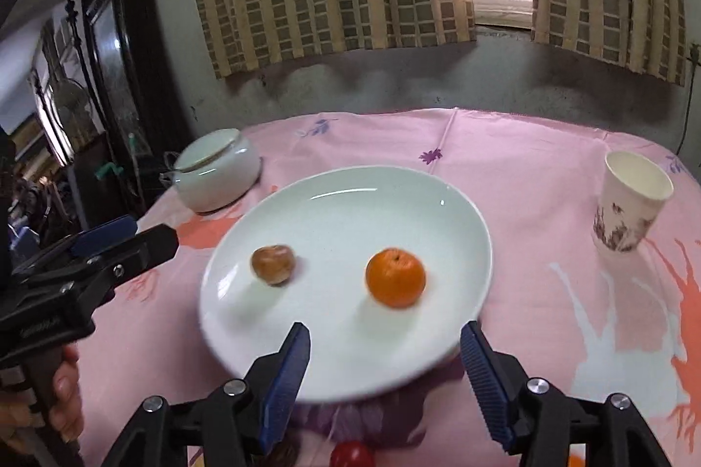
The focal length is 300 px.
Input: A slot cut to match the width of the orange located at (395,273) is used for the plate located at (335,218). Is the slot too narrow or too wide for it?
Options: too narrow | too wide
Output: too narrow
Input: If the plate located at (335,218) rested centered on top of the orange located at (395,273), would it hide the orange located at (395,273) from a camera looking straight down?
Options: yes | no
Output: yes
